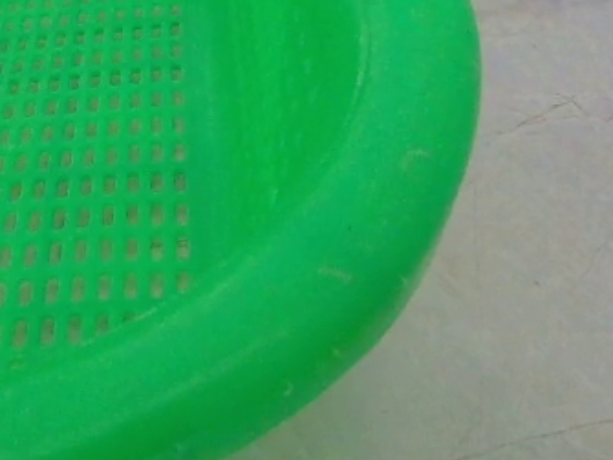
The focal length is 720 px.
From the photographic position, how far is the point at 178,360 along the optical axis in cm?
7.1

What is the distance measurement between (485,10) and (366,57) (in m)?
0.19

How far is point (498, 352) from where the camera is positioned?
17.3cm

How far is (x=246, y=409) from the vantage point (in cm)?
7.1

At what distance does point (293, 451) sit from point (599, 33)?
18.0cm

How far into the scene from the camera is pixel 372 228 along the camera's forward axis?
78mm

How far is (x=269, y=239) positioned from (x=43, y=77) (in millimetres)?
182

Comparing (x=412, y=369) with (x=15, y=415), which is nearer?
(x=15, y=415)

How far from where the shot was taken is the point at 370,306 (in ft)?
0.25

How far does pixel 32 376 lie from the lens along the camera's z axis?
7.0 cm

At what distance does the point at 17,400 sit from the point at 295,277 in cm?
3.1

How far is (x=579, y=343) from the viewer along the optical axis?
0.17 metres

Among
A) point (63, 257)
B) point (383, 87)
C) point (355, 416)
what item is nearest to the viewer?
point (383, 87)

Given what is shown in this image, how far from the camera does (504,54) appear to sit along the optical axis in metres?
0.25

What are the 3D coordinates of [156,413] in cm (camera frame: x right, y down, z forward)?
(-1.5, 1.8, 6.8)

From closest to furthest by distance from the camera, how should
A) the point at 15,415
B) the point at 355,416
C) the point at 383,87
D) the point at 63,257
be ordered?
the point at 15,415
the point at 383,87
the point at 355,416
the point at 63,257

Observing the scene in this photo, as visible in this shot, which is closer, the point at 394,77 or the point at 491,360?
the point at 394,77

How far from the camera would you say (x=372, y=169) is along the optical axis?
8.2 cm

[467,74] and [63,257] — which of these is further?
[63,257]

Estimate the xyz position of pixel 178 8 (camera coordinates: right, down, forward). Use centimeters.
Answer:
(-4.6, -7.9, 25.4)

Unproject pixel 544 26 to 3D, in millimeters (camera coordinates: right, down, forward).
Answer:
(81, -70, 254)

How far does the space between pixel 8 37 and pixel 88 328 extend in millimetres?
128

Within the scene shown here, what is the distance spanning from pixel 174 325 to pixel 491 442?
0.11 meters
